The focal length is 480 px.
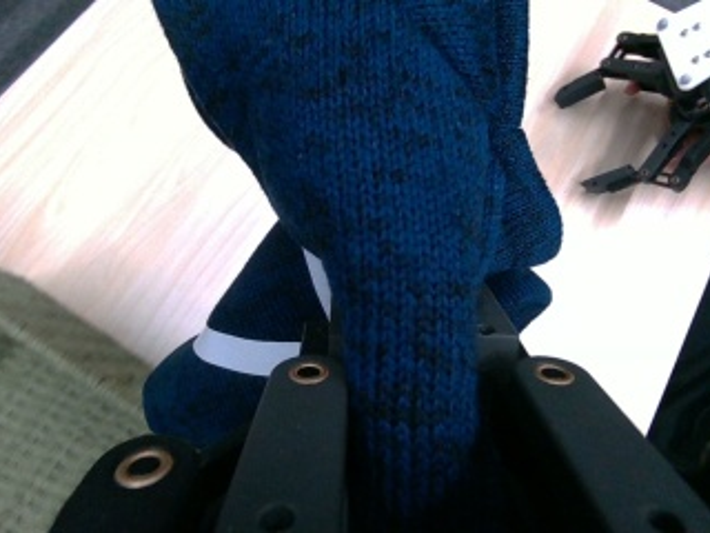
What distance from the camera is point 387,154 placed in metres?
0.080

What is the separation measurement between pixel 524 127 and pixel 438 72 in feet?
1.251

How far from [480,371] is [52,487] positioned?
366 mm

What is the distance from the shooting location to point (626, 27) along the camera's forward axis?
462 mm

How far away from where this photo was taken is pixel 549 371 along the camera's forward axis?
0.076 m

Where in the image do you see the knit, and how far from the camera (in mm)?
[389, 200], 79 mm

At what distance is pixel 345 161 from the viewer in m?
0.081

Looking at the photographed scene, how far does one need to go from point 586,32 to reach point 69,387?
54.4 centimetres

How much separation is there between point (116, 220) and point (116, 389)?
0.188 m

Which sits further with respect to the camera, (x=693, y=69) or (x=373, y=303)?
(x=693, y=69)

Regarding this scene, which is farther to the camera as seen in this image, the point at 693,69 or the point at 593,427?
the point at 693,69

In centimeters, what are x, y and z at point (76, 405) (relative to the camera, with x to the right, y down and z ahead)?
(-20.1, 10.0, 34.7)

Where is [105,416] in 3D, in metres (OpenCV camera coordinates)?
(-0.179, 0.108, 0.345)

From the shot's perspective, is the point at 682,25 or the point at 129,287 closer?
the point at 682,25

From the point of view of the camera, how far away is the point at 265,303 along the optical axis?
146 millimetres

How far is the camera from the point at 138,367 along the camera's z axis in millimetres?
334

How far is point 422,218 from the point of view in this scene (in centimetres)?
7.9

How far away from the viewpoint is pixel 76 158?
40.9cm
